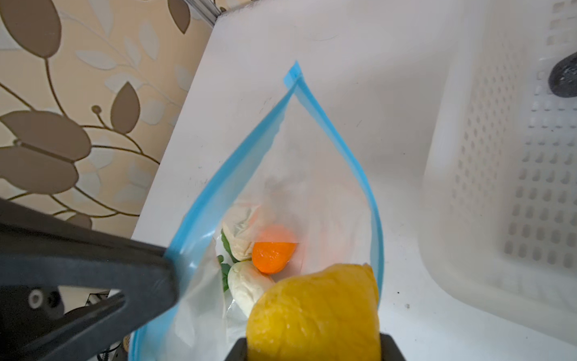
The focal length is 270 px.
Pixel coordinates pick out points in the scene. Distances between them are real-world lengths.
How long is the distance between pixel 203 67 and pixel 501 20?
0.64 metres

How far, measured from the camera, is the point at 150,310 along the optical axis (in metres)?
0.10

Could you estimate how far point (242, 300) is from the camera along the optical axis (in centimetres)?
36.5

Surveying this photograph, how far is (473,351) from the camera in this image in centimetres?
20.8

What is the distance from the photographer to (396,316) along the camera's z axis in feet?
0.83

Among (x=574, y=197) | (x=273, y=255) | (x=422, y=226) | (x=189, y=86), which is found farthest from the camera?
(x=189, y=86)

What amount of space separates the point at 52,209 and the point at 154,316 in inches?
26.34

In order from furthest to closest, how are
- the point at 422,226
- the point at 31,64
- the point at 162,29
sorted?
the point at 162,29 > the point at 31,64 > the point at 422,226

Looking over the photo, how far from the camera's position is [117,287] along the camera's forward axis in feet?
0.31

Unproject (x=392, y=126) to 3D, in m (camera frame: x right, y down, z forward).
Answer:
(0.130, -0.062, 0.329)

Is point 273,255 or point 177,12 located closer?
point 273,255

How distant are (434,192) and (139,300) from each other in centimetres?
17.3

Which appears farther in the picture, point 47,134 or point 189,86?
point 189,86

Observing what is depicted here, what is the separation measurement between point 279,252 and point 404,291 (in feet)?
0.50

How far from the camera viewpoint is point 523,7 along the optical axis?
0.22 m

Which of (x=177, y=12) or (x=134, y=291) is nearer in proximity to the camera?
(x=134, y=291)

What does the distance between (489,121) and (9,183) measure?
0.77 m

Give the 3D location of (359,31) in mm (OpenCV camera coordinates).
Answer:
(111, -213, 421)

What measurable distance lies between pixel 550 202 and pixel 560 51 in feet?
0.45

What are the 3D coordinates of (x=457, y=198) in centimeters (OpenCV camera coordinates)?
(12.0, 1.2, 18.2)

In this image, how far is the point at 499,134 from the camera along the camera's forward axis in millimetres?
229

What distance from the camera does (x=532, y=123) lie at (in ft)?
0.78

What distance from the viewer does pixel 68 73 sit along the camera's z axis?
2.002 feet
